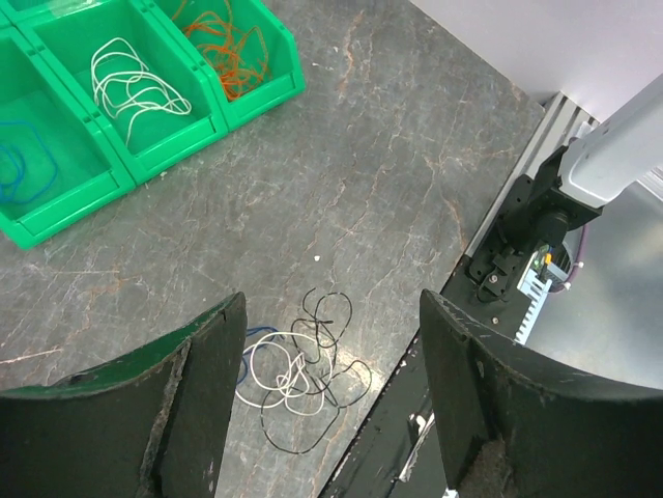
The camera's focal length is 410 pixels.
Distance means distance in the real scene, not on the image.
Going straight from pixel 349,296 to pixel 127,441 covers 42.4 cm.
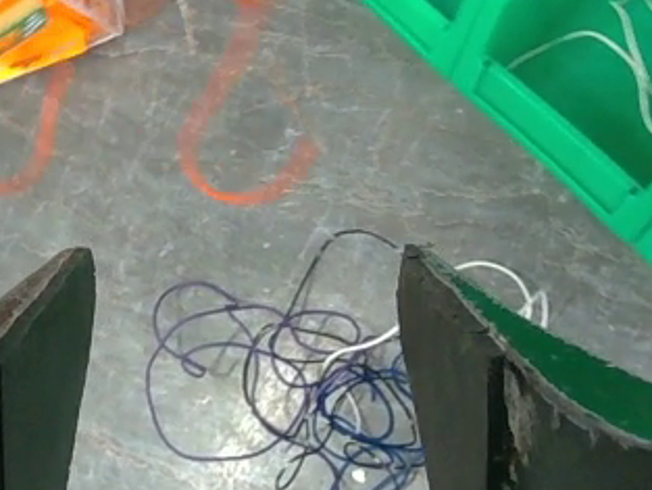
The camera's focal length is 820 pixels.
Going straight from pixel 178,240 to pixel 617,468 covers 45.2 cm.
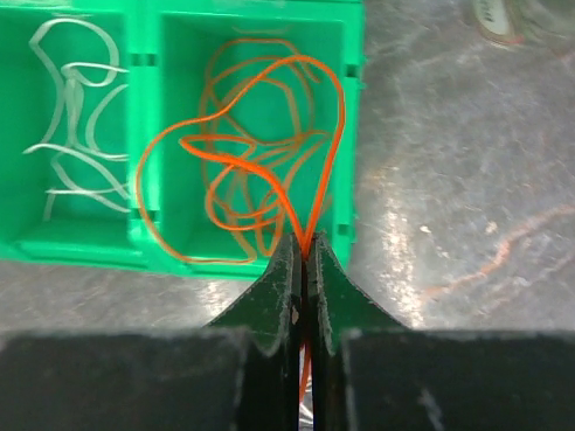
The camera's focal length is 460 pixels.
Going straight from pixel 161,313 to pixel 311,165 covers 17.2 cm.
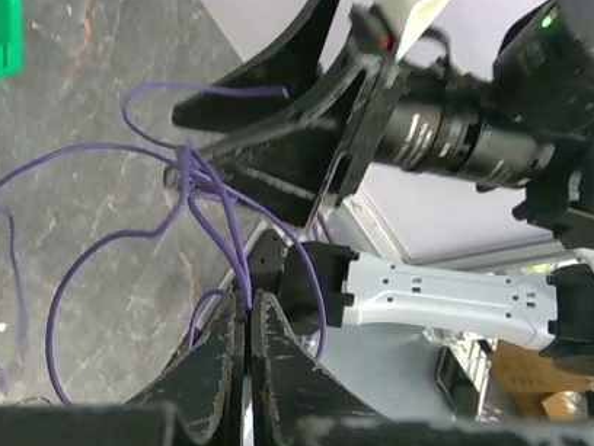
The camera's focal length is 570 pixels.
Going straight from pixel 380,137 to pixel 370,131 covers 1.4 cm.
